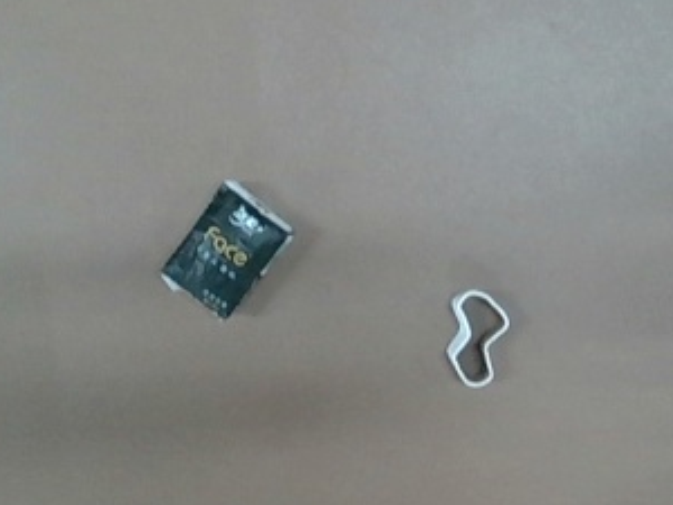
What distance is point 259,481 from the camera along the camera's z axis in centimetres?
61.5

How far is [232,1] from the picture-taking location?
575 millimetres

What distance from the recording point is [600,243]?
0.57 meters

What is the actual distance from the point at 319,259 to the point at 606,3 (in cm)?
24.7

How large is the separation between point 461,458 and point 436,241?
0.15m

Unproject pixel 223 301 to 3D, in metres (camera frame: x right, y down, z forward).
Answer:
(-0.075, 0.034, 0.590)

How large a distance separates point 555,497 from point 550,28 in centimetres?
31.7

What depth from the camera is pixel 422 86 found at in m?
0.57

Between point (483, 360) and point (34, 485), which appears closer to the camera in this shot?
point (483, 360)

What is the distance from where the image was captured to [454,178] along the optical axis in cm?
57.3

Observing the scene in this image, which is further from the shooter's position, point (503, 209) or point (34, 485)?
point (34, 485)

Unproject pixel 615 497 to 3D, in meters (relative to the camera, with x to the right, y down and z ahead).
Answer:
(0.197, 0.172, 0.587)

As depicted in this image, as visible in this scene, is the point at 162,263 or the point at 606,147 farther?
the point at 162,263

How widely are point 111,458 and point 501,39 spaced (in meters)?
0.39

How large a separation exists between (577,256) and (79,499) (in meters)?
0.39

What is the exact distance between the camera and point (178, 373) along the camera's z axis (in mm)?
611

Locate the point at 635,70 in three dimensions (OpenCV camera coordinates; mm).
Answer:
(191, -116, 549)

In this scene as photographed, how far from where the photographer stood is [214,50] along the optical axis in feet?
1.90

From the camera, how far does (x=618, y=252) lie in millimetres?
566

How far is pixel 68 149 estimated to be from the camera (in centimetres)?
59.9

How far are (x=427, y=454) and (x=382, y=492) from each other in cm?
4.3
